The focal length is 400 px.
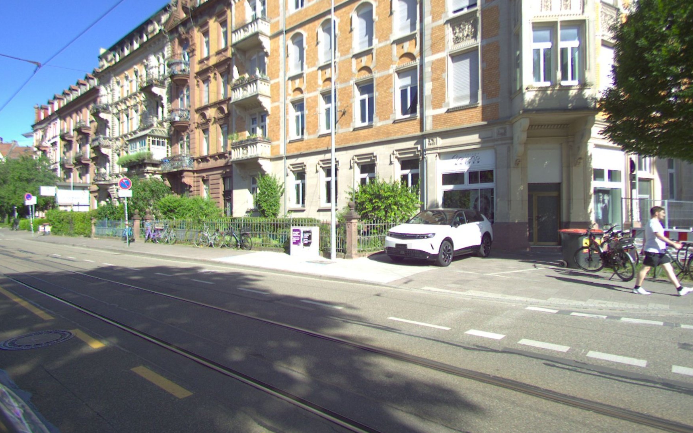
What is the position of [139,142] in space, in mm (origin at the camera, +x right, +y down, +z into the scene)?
(-17300, -5986, 32367)

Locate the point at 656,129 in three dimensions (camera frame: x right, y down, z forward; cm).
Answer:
(761, -209, 1007)

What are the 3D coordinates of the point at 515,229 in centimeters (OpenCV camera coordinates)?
(647, 47, 1557)

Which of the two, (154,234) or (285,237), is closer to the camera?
(285,237)

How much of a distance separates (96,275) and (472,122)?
1420cm

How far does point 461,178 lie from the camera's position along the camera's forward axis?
20811mm

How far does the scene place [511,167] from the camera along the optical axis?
1565cm

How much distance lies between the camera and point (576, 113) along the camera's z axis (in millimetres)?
15181

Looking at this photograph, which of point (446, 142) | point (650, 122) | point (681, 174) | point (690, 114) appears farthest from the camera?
point (681, 174)

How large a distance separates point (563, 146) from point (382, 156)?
7643mm

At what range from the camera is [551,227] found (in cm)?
1591

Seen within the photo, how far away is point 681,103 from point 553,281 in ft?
16.0

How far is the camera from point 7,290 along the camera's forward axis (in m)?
7.77

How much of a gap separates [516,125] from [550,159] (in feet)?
6.76

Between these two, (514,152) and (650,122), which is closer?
(650,122)

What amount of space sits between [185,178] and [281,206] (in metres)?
10.7

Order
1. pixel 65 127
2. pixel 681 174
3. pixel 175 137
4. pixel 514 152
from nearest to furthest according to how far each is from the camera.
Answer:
pixel 514 152, pixel 681 174, pixel 175 137, pixel 65 127

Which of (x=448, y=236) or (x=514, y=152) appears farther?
(x=514, y=152)

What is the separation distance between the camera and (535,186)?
1593cm

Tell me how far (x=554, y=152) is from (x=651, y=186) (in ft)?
19.9

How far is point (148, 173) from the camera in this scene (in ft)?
103

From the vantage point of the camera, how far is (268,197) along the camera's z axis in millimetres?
23132

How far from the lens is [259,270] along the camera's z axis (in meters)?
11.2
